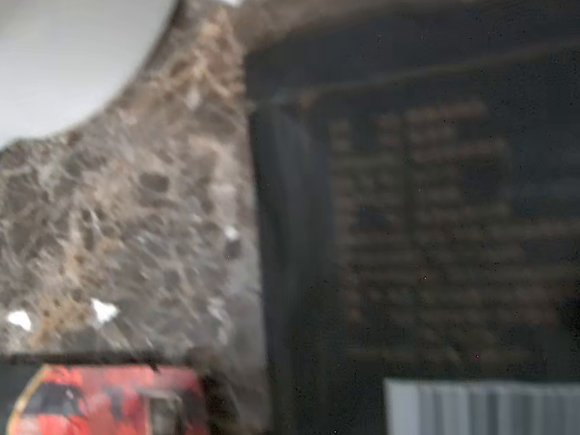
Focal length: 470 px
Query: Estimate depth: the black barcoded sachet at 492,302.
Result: About 8.8 cm
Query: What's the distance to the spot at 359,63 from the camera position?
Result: About 9.1 cm
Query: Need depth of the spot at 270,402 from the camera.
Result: About 9.8 cm
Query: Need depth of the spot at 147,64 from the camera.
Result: About 10.0 cm
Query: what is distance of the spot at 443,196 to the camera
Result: About 8.8 cm
